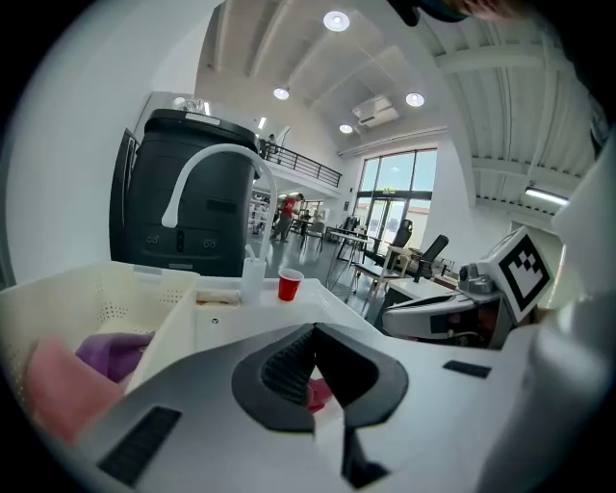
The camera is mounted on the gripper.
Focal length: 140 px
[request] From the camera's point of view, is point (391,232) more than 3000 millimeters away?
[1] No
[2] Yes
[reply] 2
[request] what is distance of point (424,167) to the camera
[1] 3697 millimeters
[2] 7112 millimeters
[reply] 1
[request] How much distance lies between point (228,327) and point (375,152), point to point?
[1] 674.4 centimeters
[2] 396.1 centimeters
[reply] 1
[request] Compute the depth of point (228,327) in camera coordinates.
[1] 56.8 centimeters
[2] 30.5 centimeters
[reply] 2
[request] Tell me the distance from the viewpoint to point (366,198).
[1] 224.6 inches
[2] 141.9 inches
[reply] 1
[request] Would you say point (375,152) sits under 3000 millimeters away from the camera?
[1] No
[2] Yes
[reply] 1
